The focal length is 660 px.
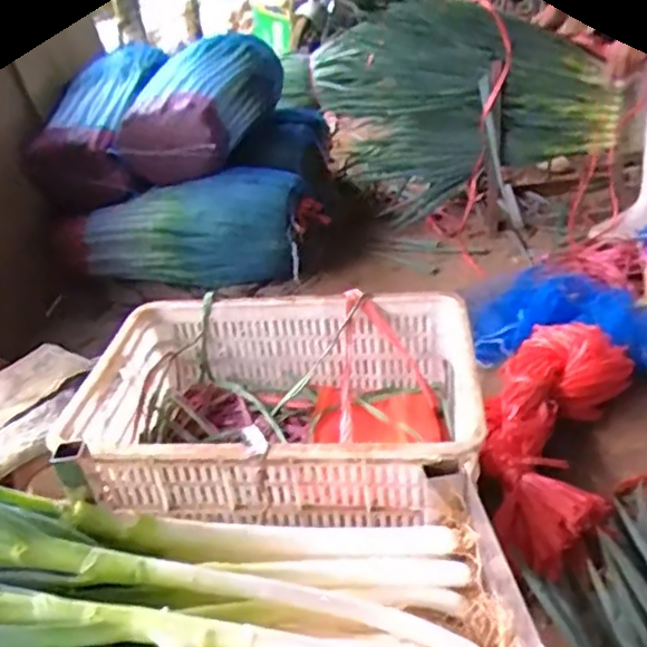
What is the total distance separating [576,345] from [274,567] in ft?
2.642

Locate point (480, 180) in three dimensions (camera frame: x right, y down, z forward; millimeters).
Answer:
(436, -399, 1829)

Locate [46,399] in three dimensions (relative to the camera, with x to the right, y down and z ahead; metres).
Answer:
(-0.477, 0.131, 1.131)

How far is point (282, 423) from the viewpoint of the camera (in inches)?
40.28

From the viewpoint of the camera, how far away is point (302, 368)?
3.440 feet

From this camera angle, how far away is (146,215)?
1477mm

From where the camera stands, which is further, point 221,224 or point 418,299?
point 221,224

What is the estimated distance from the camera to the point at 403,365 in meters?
1.047

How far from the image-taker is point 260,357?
1.081 metres

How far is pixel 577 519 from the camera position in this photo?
889 mm

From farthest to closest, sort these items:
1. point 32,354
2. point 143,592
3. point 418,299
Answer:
point 32,354 > point 418,299 > point 143,592

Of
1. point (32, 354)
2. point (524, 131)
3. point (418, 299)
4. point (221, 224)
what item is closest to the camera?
point (418, 299)

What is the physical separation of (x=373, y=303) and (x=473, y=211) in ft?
2.986

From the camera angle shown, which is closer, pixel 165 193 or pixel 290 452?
pixel 290 452

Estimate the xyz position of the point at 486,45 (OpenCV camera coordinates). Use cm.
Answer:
(38.1, -65.0, 153.6)

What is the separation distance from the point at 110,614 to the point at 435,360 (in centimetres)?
64.3

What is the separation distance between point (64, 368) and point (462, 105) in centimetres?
110.4

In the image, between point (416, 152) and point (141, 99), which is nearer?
point (141, 99)

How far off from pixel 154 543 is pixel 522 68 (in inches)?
55.41

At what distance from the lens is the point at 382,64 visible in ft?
5.689

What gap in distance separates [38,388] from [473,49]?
3.950 ft

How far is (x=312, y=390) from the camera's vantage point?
3.440 feet

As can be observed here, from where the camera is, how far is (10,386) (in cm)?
120.0
